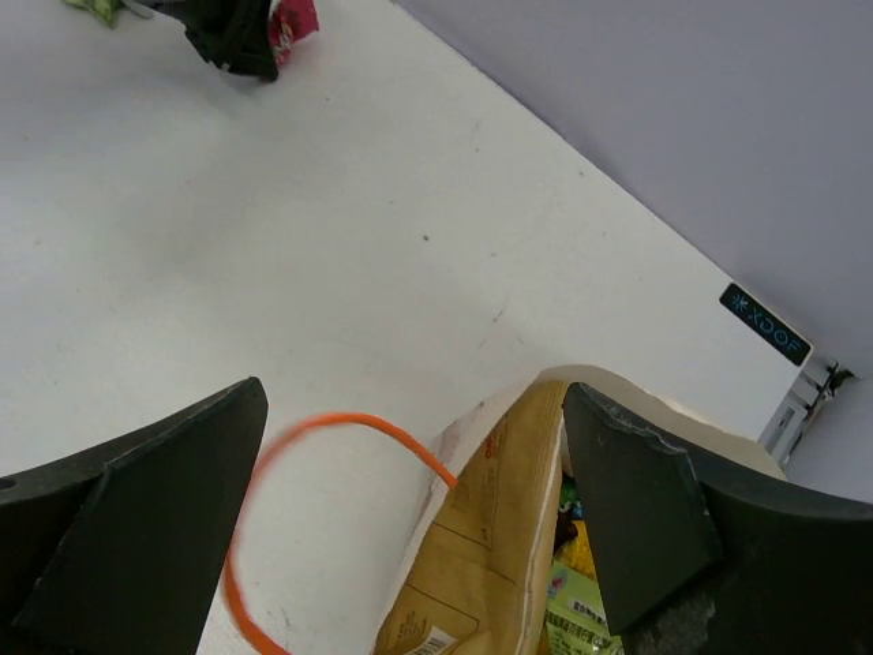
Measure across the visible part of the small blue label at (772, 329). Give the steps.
Real size: about 11.3 cm
Edges: (725, 290), (807, 358)
Apparent size = sqrt((807 - 725)^2 + (358 - 290)^2) = 107 px
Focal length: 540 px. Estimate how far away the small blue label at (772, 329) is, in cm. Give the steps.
Depth = focal length * real size / apparent size = 540 * 11.3 / 107 = 57.0 cm
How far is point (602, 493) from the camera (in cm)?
11.9
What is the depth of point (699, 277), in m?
0.592
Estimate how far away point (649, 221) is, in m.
0.610
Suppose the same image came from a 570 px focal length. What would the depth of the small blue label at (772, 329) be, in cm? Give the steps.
Depth = focal length * real size / apparent size = 570 * 11.3 / 107 = 60.2 cm
